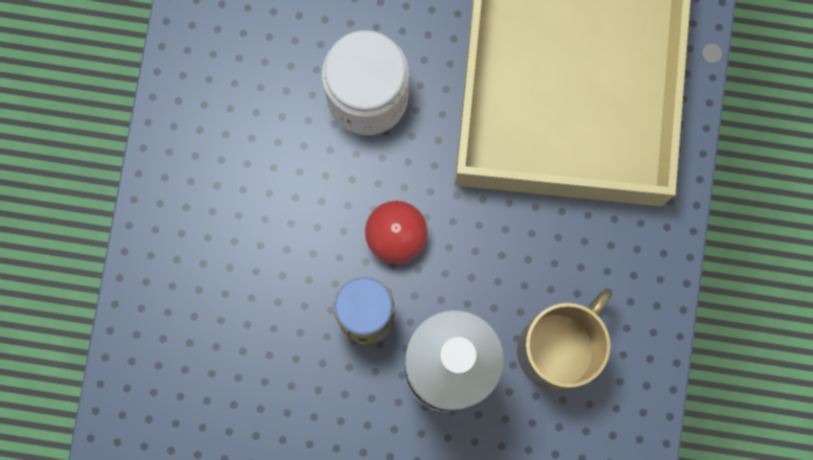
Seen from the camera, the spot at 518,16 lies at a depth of 1.57 m.
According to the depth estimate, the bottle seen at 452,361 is 1.21 m from the camera.
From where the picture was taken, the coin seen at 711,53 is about 1.56 m away.
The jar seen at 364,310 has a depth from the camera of 1.40 m.
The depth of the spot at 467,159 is 1.55 m.
